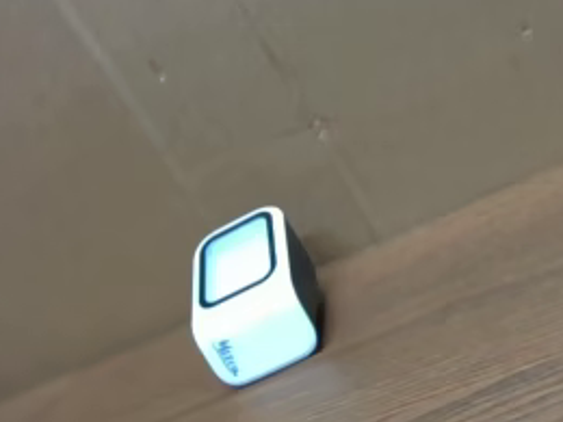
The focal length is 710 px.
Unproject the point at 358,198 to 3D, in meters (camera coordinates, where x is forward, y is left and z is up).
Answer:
(0.658, -0.074, 0.012)

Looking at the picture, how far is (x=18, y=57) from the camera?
0.677 metres

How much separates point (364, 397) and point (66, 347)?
0.477 m

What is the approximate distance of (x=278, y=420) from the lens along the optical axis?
48.9 centimetres

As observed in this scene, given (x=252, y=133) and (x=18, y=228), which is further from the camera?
(x=18, y=228)

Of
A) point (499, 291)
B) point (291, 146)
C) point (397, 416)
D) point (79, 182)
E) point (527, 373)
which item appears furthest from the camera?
point (79, 182)

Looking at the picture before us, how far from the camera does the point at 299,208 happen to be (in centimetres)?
67.7

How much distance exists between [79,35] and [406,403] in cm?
43.6

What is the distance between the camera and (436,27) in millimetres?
574

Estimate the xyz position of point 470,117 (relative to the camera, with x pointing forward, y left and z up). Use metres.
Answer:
(0.599, -0.165, 0.080)

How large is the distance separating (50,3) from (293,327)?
0.355m

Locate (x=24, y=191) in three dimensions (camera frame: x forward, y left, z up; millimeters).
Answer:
(742, 253, 18)

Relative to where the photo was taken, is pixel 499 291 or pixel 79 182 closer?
pixel 499 291

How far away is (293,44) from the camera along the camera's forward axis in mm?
610

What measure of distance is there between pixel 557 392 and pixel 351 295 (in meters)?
0.259

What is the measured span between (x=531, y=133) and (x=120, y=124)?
37.5 centimetres

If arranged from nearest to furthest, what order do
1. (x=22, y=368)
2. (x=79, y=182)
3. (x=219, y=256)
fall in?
(x=219, y=256) → (x=79, y=182) → (x=22, y=368)

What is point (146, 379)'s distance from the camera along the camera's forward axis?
68.4cm

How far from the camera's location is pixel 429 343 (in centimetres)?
46.7

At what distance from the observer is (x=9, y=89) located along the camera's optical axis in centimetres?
69.5

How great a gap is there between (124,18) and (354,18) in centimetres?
19.9

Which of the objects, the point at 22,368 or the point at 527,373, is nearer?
the point at 527,373

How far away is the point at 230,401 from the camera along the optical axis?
55.4cm
